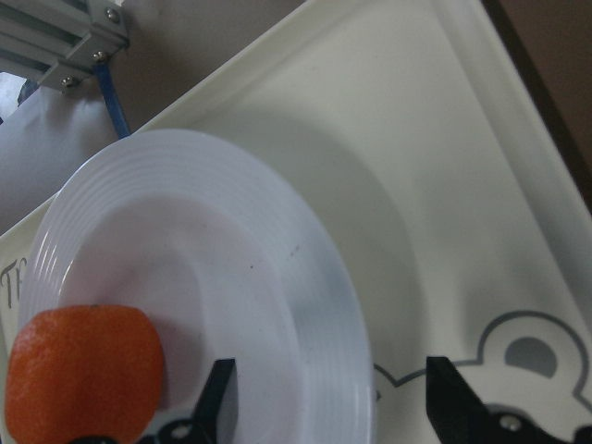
forward reach from the gripper tips to the white round plate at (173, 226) ... 7 centimetres
the orange horizontal side vs hand ... left
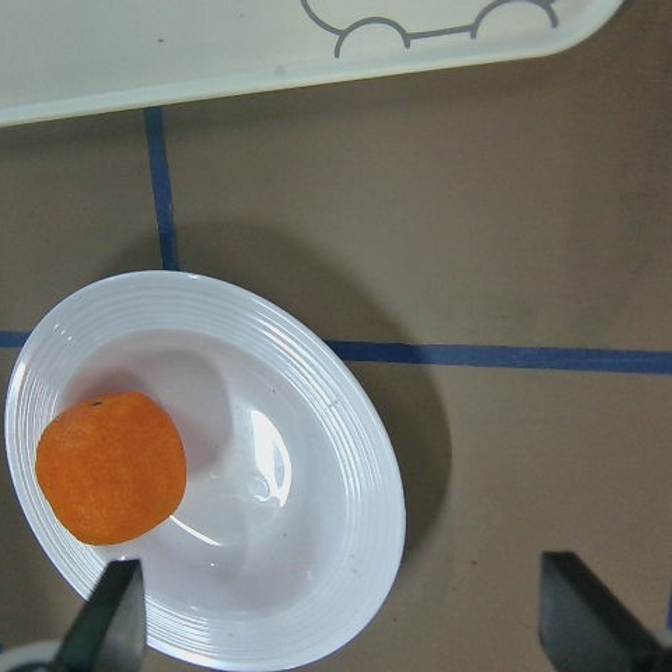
forward reach from the gripper tips to the white round plate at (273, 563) ... 18 centimetres
the orange horizontal side vs hand ... left
